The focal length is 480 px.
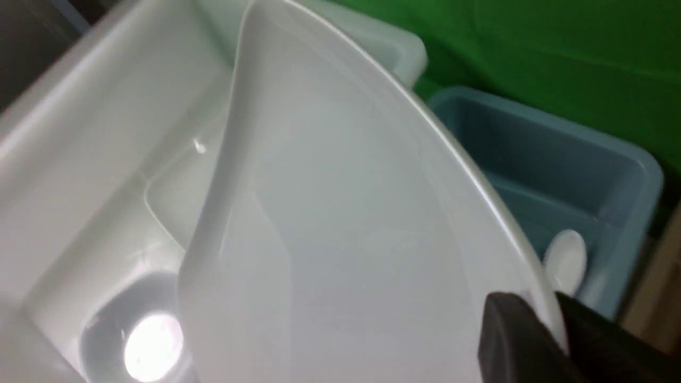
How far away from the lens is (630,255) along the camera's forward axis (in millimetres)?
389

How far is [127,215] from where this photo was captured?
66.0cm

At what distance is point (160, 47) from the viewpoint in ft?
2.14

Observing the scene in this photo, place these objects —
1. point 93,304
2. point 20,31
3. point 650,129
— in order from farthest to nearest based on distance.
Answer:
point 20,31
point 93,304
point 650,129

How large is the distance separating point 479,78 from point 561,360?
443 millimetres

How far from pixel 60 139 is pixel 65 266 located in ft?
0.55

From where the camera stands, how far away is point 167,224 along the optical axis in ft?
2.07

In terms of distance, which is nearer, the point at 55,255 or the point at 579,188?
the point at 579,188

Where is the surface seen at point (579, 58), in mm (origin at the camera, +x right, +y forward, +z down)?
(184, 392, -114)

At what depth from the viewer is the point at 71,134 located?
0.61m

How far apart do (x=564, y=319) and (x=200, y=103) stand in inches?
28.00

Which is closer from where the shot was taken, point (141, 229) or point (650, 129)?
point (650, 129)

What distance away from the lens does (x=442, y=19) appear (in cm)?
45.2

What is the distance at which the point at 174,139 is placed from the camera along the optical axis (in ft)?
2.33

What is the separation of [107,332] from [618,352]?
52.3 centimetres

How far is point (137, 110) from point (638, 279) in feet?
2.06

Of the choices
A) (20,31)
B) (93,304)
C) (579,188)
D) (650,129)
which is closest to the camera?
(650,129)

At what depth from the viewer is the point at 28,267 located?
2.034ft

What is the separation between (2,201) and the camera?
22.54 inches

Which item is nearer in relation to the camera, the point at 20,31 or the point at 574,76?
the point at 574,76

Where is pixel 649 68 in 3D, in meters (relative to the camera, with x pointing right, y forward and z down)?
(0.221, 0.359, -0.097)

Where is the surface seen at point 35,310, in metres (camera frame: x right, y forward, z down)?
(-0.385, 0.592, 0.135)

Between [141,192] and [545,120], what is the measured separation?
52.5 centimetres
